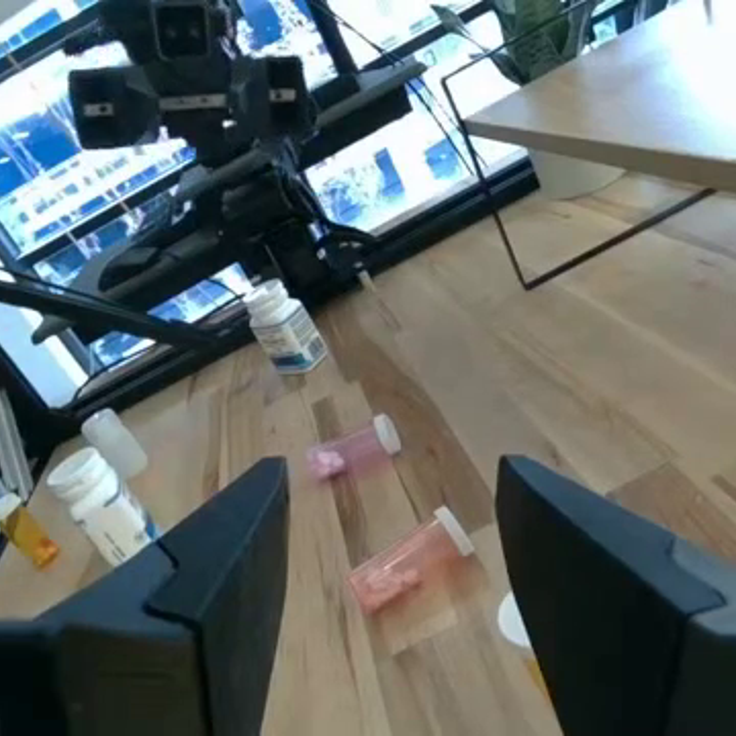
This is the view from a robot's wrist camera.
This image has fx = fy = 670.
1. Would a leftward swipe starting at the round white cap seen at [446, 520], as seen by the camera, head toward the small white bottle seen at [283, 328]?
yes
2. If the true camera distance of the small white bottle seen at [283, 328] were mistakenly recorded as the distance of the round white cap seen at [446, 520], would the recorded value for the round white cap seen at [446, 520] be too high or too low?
too high
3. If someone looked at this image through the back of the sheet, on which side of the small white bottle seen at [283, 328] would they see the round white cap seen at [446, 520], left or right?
left
